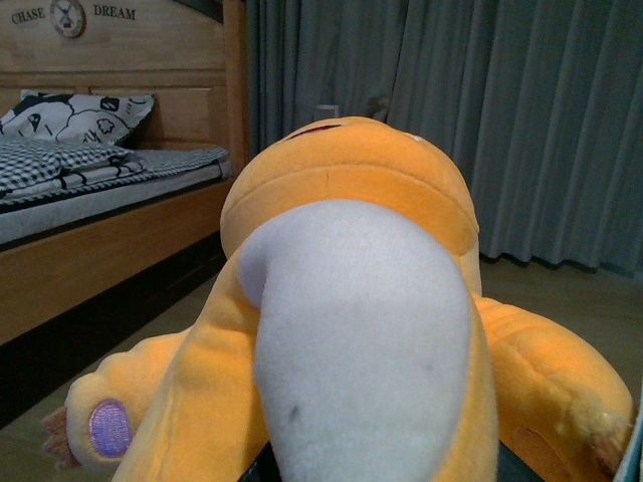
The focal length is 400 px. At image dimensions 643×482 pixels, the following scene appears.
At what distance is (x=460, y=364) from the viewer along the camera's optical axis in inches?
3.20

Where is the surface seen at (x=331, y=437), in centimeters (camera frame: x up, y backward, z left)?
(-3.5, -7.3, -0.2)

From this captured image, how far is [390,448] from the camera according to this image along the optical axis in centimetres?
6.9

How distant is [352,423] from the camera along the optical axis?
0.239ft

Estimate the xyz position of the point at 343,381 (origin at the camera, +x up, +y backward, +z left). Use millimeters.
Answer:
(-26, -77, -4)

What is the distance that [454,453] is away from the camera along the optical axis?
72mm

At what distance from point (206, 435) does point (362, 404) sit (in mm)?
40

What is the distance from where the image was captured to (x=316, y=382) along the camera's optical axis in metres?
0.079

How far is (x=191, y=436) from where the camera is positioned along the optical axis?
0.091 meters

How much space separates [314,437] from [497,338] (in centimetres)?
6.2

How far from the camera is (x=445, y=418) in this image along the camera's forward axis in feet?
0.248

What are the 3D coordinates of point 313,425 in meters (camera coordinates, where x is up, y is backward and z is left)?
(-0.034, -0.076, 0.002)

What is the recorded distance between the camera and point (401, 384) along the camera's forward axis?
0.250ft

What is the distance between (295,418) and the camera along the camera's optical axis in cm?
7.8
